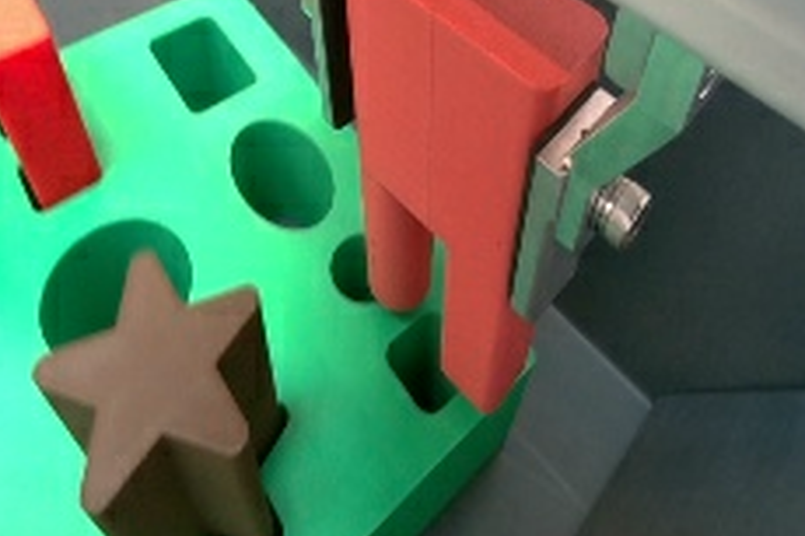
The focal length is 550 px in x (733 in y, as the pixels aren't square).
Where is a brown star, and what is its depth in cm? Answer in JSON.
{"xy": [169, 453], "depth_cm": 12.9}
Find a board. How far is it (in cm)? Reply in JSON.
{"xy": [309, 506], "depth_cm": 17.0}
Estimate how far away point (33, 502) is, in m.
0.163
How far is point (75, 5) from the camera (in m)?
0.355
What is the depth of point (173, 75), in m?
0.285
